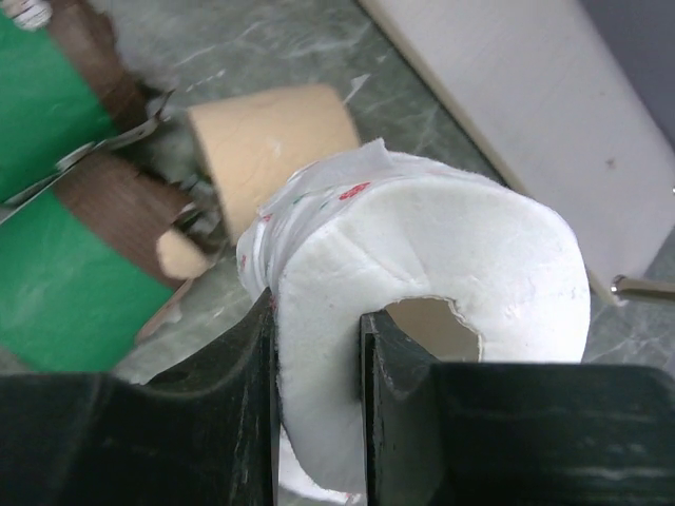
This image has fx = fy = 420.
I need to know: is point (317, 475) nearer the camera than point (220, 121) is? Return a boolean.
true
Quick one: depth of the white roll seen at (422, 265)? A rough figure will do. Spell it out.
eleven centimetres
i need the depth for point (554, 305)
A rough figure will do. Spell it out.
thirteen centimetres
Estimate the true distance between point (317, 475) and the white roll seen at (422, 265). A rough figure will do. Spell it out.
seven centimetres
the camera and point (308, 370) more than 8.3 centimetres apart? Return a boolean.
true
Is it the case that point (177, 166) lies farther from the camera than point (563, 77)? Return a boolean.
false
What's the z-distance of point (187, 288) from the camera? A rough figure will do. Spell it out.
thirty-one centimetres
